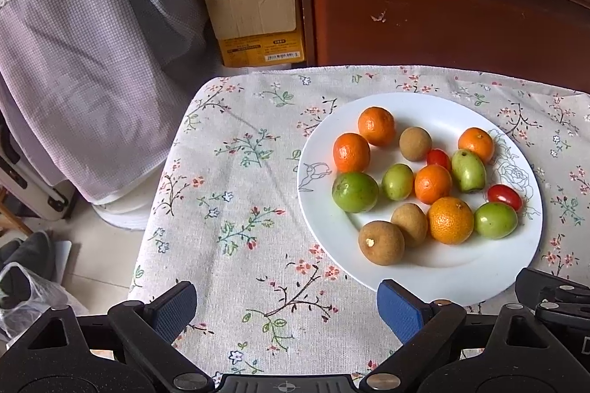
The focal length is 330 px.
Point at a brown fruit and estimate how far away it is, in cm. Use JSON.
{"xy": [381, 240], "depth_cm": 19.5}
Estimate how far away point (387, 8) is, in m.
0.27
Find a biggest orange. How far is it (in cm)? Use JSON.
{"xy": [450, 214], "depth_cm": 20.3}
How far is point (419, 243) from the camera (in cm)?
21.0
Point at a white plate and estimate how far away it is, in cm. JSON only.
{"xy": [467, 274], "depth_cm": 20.1}
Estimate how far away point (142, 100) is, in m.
0.43
